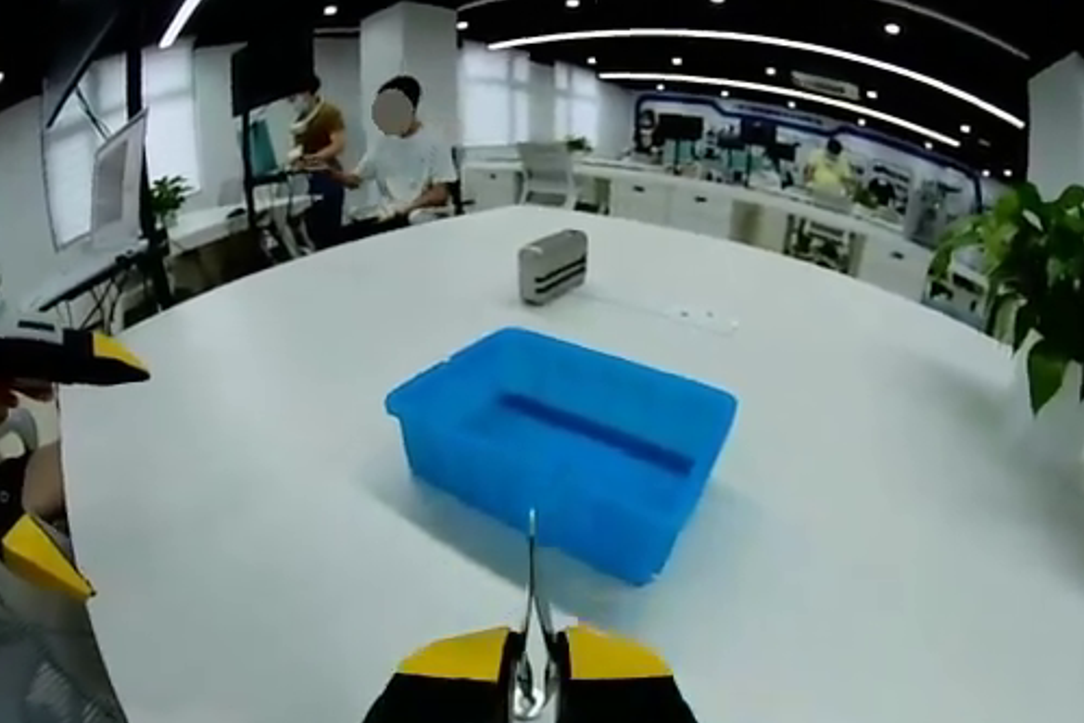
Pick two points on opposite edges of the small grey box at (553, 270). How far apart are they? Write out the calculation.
Real size: about 7.3 cm
Edges: (553, 235), (553, 298)
Size in the image = 298 - 235 = 63 px
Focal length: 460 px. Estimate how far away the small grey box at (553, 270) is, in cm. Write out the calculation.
Depth = focal length * real size / size in the image = 460 * 7.3 / 63 = 53.3 cm
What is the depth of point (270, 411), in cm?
32.6
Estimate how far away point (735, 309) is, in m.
0.53
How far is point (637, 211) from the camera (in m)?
2.43
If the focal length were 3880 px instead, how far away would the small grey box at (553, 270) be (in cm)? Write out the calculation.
Depth = focal length * real size / size in the image = 3880 * 7.3 / 63 = 449.6 cm
